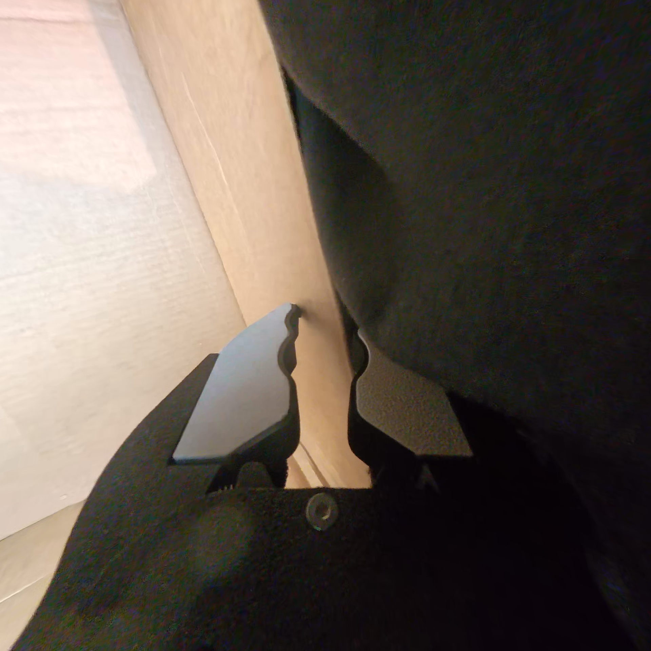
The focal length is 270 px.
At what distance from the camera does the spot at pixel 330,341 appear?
12.1 cm.
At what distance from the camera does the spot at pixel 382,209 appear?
6.3 cm.
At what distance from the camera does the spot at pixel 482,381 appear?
6.1 cm.
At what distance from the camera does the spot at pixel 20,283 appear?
21.2 cm.
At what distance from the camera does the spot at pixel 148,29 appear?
16.3 cm.
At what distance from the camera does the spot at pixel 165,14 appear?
12.9 cm.
